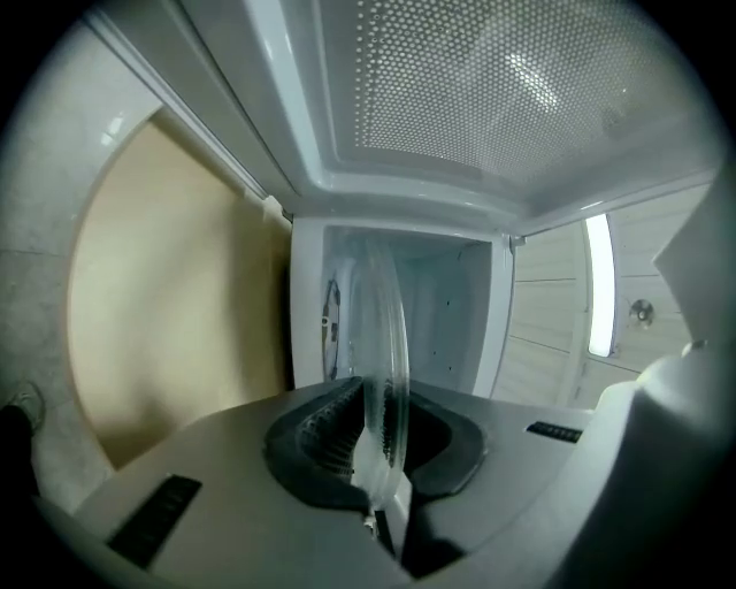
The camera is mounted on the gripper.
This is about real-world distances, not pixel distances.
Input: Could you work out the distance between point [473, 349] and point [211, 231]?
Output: About 27.9 centimeters.
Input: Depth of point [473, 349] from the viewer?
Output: Estimated at 20.2 centimeters.
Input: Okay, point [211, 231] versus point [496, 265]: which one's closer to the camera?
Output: Point [211, 231], I think.
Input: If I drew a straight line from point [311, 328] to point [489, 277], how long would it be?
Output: ~19.6 centimeters
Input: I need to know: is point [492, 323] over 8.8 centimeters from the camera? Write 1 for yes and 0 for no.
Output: 1
